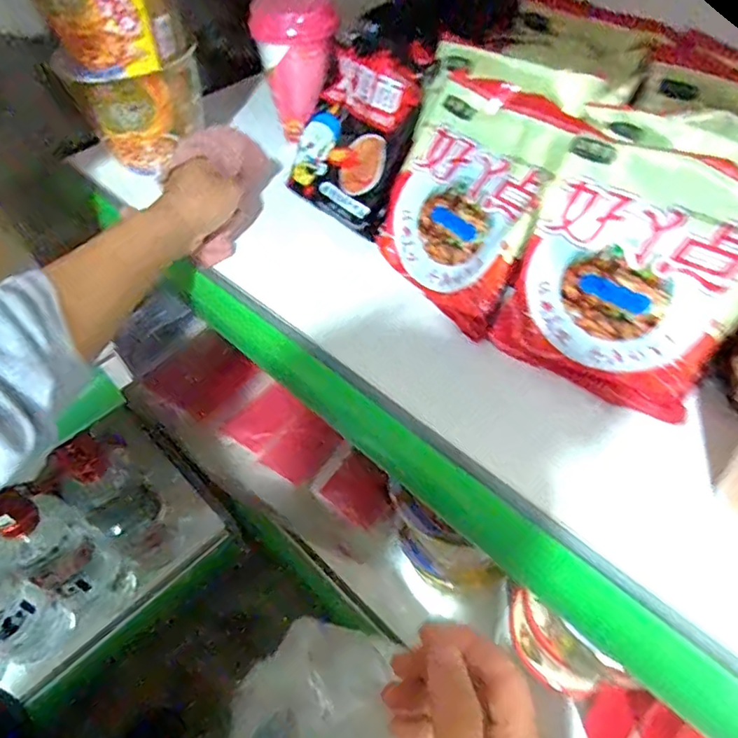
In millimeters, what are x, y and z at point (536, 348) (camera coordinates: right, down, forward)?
(115, -14, 383)

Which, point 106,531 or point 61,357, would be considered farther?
point 106,531

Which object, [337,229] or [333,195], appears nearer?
[333,195]

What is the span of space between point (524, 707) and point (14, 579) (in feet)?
1.603

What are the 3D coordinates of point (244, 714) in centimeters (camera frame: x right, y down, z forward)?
(-7.9, 21.9, 35.4)

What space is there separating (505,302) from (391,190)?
0.468ft

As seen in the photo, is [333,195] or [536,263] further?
[333,195]

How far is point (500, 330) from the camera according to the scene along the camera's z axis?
0.393 m

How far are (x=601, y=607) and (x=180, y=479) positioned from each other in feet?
1.525

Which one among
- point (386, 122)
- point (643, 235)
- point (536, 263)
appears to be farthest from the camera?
point (386, 122)

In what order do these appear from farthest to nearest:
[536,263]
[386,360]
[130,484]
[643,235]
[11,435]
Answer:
[130,484], [386,360], [536,263], [643,235], [11,435]

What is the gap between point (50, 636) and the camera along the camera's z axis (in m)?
0.620

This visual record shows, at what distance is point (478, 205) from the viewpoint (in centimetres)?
40.0

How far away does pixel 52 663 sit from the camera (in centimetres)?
62.8

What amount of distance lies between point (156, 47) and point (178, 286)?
0.216 metres

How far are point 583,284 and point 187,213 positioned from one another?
0.303m

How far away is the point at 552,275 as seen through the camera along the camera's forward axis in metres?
0.357

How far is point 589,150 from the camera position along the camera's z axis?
12.85 inches

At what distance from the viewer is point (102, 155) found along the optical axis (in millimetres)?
585

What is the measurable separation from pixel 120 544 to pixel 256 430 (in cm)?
20.0

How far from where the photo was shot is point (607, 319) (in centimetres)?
35.0

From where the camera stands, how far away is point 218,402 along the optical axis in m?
0.608

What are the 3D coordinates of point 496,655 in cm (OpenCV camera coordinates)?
(6.2, 14.0, 27.2)
